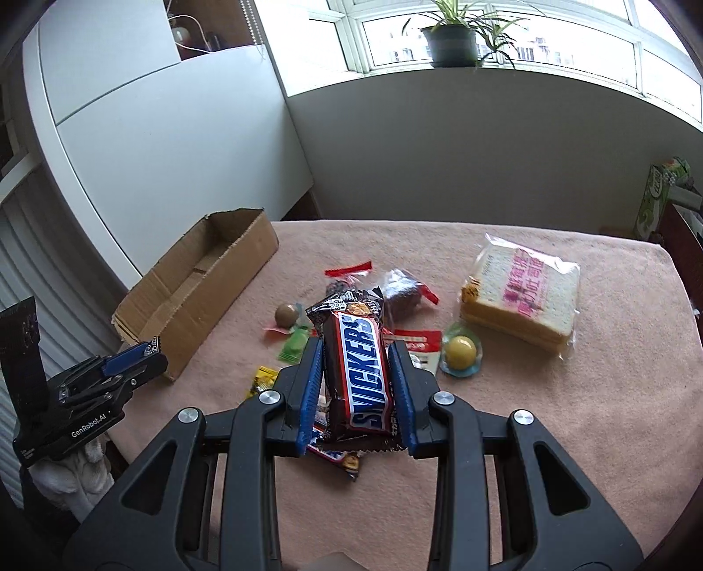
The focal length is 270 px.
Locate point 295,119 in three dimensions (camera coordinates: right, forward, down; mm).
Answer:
(-171, 703, -476)

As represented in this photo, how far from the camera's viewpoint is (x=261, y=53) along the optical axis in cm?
53.1

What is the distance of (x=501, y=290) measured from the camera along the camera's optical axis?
0.649 ft

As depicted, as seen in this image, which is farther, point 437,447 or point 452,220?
point 452,220

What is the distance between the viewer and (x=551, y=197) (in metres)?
0.579

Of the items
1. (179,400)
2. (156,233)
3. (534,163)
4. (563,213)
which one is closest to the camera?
(179,400)

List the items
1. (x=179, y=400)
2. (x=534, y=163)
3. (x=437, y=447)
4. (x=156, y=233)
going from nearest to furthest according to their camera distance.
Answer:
(x=437, y=447)
(x=179, y=400)
(x=156, y=233)
(x=534, y=163)

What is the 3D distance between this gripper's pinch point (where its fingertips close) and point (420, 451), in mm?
70

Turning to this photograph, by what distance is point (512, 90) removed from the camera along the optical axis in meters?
0.438

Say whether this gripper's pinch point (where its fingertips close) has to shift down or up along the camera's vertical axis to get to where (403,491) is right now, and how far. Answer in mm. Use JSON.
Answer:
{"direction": "down", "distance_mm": 108}

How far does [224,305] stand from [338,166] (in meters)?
0.611

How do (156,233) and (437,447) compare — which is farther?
(156,233)

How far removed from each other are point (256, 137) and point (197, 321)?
0.533 meters

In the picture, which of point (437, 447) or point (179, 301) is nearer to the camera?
point (437, 447)

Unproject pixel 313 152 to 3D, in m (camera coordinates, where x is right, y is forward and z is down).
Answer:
(-0.122, 0.772, -0.389)

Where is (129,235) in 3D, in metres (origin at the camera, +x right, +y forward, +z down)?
(-0.390, 0.351, -0.075)

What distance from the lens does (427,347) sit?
8.58 inches

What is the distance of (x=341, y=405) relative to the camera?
0.292 feet

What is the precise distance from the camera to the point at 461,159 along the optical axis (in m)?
0.625

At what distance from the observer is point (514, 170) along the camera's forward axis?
58.0cm

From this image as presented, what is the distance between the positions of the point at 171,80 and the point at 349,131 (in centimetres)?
49.6

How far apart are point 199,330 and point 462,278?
298 millimetres

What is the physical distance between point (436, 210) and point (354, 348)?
0.744 meters

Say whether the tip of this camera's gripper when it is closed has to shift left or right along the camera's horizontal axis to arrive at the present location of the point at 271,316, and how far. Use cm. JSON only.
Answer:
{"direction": "left", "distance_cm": 9.2}

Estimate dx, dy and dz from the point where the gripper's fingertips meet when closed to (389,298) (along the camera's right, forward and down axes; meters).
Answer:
(0.029, 0.099, -0.019)

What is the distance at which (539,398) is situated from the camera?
6.12 inches

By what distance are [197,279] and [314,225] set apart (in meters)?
0.210
